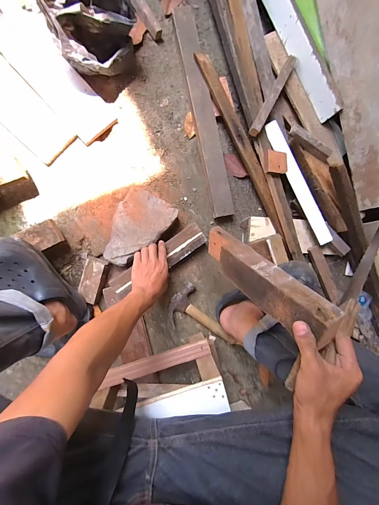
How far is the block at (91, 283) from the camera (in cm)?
67.3
